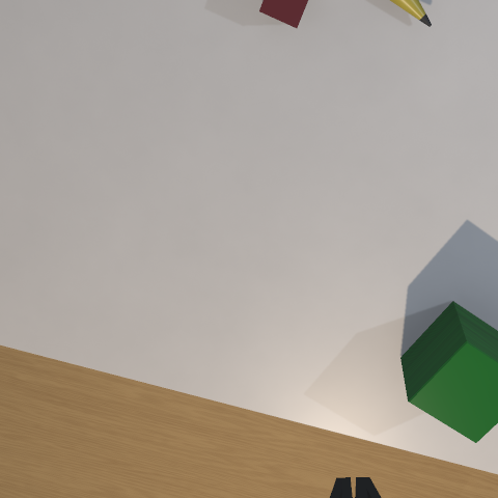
I need to center on the block at (465, 372). Shift left or right?
Right.
I need to center on the spot at pixel (59, 349). Shift left or right?
Left.
I need to center on the spot at pixel (423, 209). Shift left or right?
Right.
I need to center on the spot at pixel (123, 228). Shift left or right?
Left.
how much further forward from the jaw tips to the block at (465, 372)
26.3 centimetres.
Please report the distance between the lens and the spot at pixel (59, 349).
49.5 centimetres.
